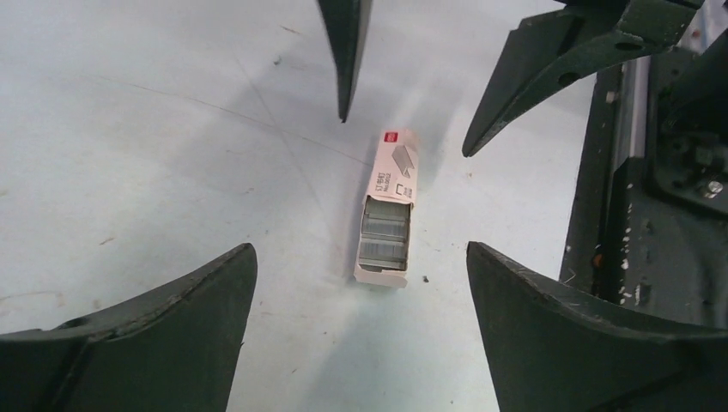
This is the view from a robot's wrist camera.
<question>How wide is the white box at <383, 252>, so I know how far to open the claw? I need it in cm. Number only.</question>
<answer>2.8</answer>
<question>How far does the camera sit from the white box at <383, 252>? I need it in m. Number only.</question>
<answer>0.209</answer>
